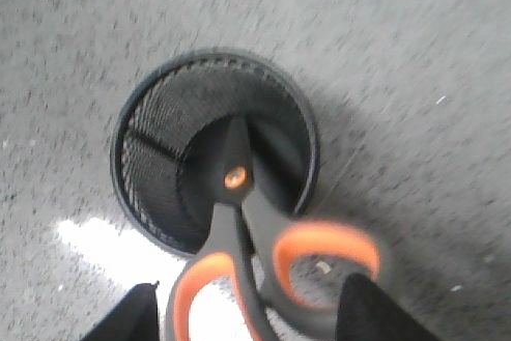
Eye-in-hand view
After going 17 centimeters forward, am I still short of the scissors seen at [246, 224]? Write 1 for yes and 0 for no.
0
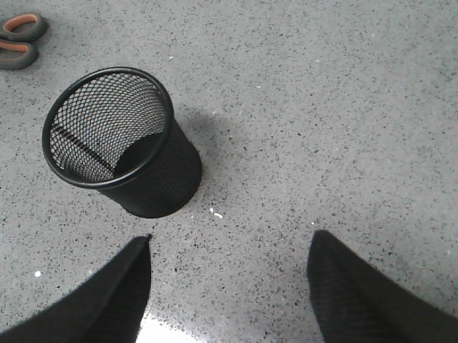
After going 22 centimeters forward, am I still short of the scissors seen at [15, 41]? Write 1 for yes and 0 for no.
1
